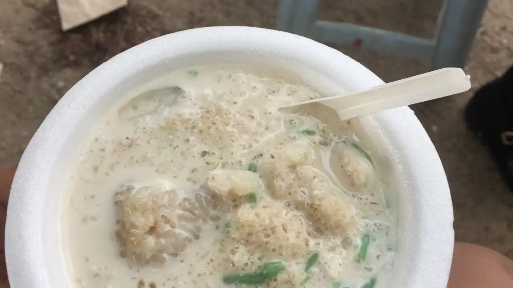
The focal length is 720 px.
- Report the depth value at the plastic spoon. Round it.
- Close to 23 cm.
